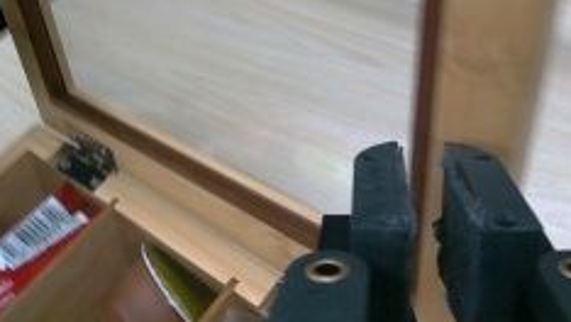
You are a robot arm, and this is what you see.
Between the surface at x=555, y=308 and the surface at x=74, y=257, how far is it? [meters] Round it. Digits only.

0.19

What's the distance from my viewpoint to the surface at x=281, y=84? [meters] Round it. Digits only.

0.35

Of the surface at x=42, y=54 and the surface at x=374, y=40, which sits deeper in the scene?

surface at x=374, y=40

